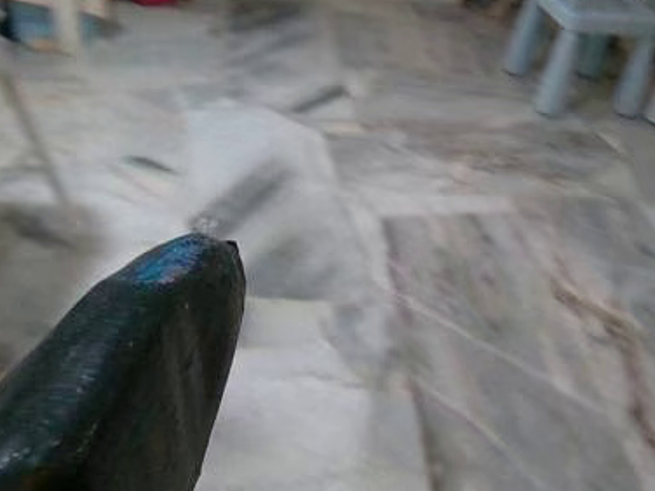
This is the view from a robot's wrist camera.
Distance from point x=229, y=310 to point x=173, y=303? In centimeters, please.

Around 1.8 cm.

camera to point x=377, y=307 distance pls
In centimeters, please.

It's about 125.7 cm away.

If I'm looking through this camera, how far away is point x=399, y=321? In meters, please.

Looks like 1.235 m.

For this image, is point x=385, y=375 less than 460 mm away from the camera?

no

